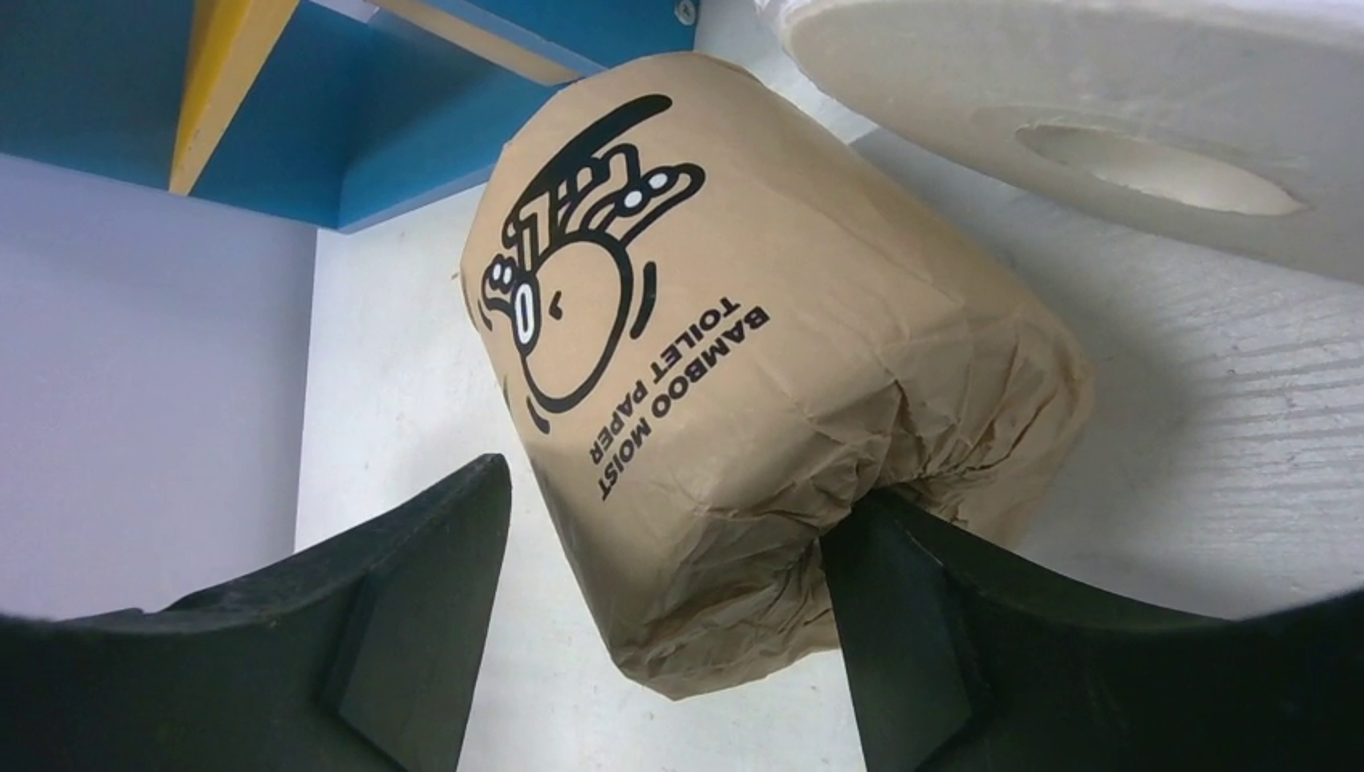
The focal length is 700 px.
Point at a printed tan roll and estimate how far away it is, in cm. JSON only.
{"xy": [769, 353], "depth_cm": 10.0}
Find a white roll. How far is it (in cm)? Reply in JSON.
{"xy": [1166, 111], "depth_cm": 6.8}
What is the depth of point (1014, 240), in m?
0.168
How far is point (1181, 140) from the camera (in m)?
0.074
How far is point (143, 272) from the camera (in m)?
0.707
